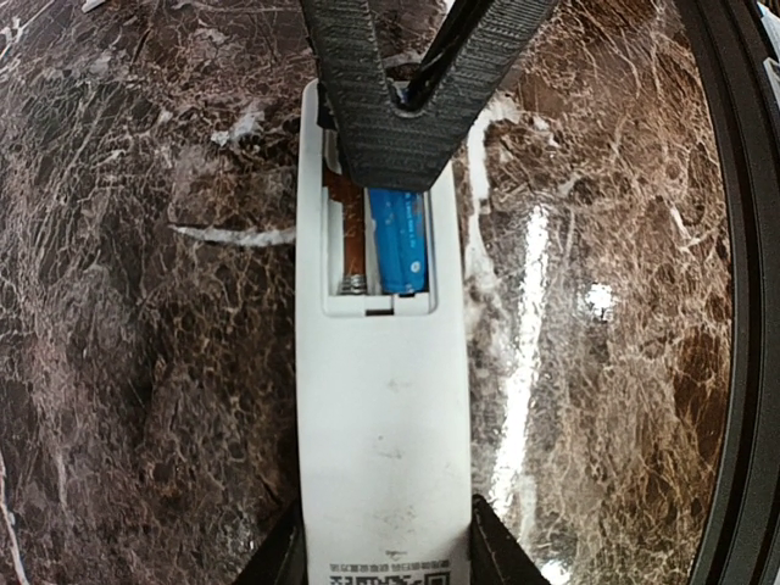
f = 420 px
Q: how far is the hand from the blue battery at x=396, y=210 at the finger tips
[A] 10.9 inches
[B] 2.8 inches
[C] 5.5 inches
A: B
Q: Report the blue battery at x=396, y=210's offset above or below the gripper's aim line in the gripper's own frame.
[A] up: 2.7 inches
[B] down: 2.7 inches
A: A
